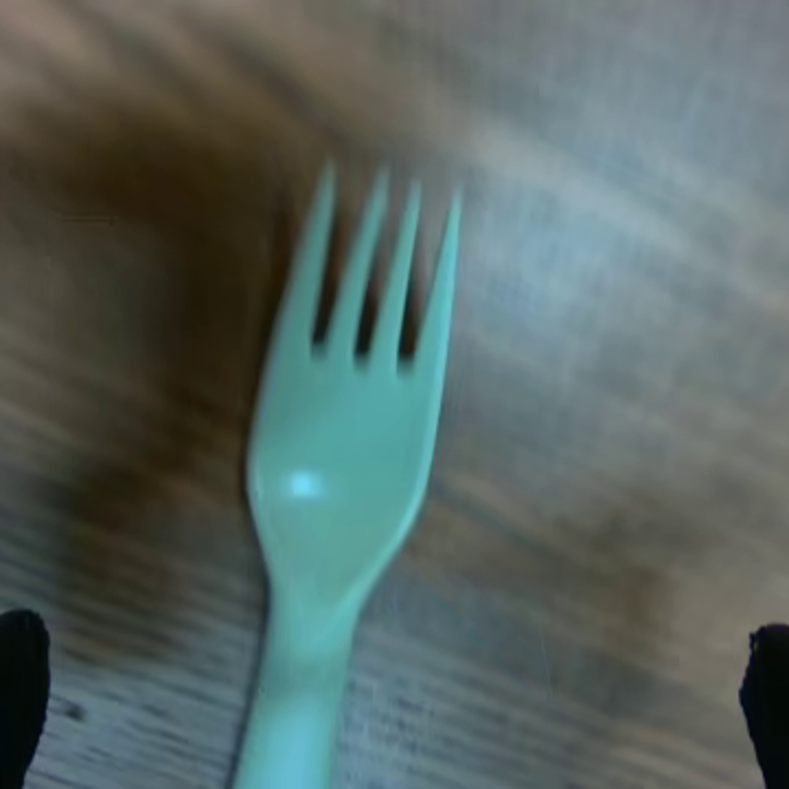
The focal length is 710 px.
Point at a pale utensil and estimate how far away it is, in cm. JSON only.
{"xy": [347, 404], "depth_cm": 10.3}
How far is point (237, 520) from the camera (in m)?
0.11
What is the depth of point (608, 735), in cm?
11.8
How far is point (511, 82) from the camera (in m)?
0.10
